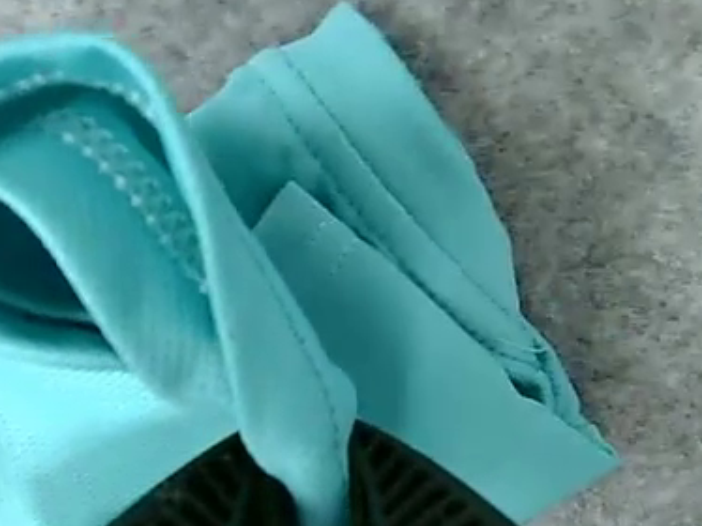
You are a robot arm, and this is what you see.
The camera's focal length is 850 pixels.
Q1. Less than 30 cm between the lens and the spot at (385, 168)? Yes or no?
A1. Yes.

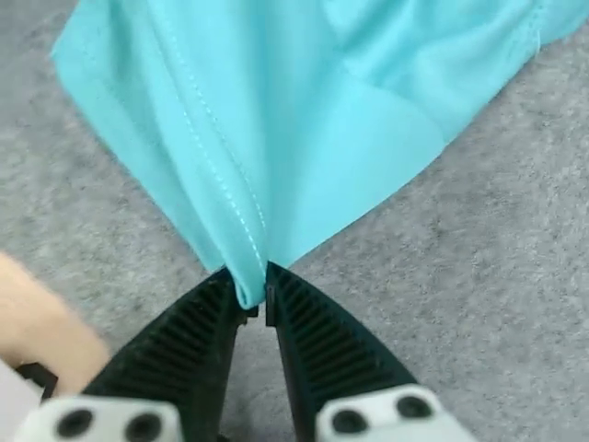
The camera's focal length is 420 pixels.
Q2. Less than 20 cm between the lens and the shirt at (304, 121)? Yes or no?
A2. Yes.

